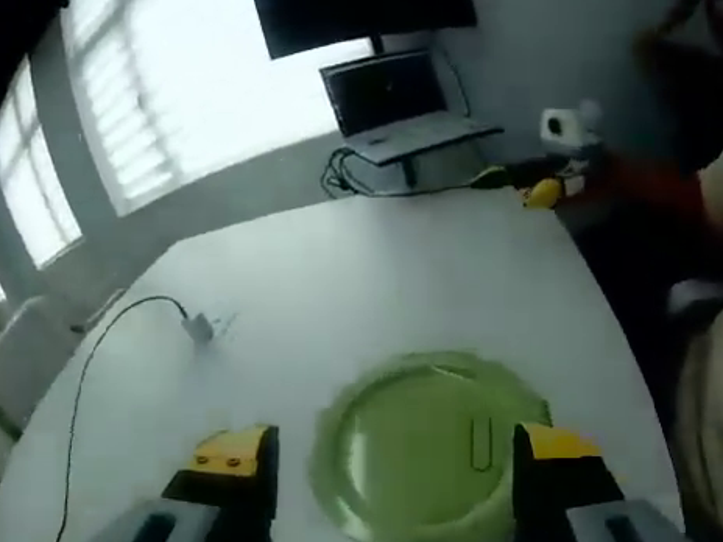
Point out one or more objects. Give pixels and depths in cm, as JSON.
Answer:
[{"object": "round green container", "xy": [426, 457], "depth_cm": 18.6}, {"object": "laptop", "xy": [404, 105], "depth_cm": 89.2}, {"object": "white plug", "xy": [201, 324], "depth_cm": 49.3}, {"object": "white table", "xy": [349, 293], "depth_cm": 49.8}]

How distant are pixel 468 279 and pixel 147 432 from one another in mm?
515

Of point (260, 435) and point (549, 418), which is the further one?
point (549, 418)

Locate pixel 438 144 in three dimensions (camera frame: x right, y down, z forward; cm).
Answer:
(17.5, -30.1, 72.0)

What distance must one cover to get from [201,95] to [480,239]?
1.376m

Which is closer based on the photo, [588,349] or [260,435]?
[260,435]

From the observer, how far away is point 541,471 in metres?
0.068

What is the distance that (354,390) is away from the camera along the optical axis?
0.249 meters

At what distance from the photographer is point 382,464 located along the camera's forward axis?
189 mm

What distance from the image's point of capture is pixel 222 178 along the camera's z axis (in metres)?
1.419

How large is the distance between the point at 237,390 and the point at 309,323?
0.141 m

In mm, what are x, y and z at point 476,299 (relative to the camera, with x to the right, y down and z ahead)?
(146, 36, 403)

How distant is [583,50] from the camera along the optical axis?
737 mm

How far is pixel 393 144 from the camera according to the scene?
76.6 cm

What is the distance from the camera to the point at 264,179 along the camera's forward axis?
138.5 centimetres

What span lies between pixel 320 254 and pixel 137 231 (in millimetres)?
1701

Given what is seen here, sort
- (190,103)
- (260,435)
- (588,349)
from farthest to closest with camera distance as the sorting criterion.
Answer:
(190,103) → (588,349) → (260,435)

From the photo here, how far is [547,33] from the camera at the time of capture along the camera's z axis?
0.750 meters
